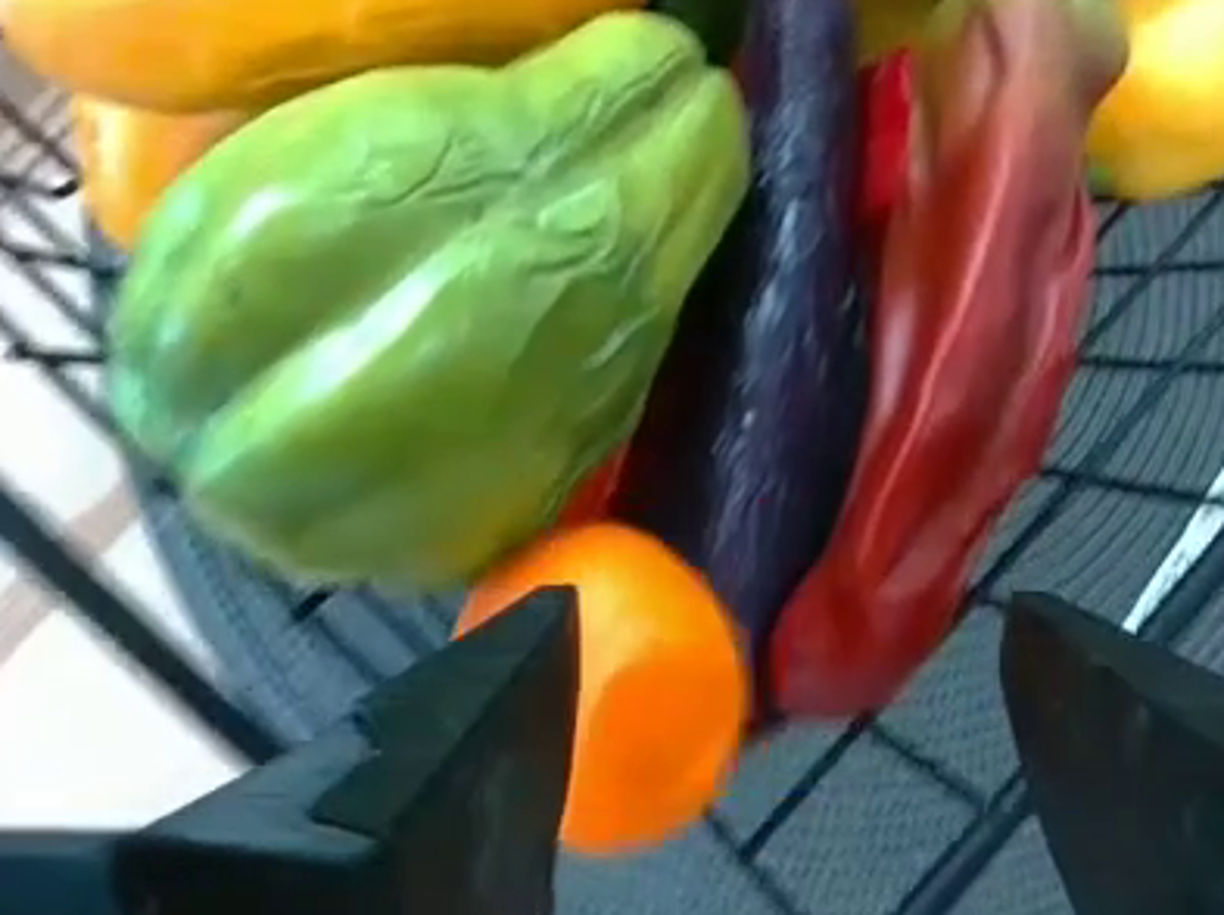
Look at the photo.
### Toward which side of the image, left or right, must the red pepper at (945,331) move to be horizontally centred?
Left.

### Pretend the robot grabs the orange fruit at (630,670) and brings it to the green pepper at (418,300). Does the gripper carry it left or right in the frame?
Left.

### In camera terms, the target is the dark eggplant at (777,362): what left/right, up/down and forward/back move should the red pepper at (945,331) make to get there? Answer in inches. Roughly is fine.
Left by 1 in, down by 0 in and forward by 1 in.

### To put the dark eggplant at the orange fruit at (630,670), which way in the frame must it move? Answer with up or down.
Down.

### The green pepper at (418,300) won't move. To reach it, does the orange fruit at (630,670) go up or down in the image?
Up.

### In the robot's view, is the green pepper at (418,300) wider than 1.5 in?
Yep.

